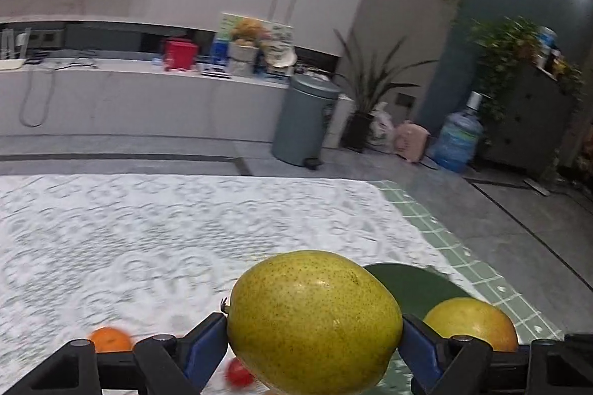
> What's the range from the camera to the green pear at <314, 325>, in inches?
Roughly 4.7 inches
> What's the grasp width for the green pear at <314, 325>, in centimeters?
Roughly 6.3 centimeters
